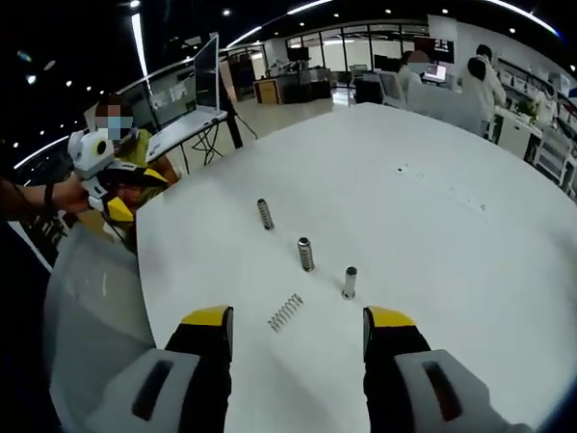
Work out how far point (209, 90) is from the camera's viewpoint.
It's roughly 50.0 cm from the lens.

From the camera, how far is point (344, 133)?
I'd say 62.3 cm.

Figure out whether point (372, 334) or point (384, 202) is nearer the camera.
Point (372, 334) is closer.

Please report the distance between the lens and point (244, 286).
The depth is 27.3 cm.

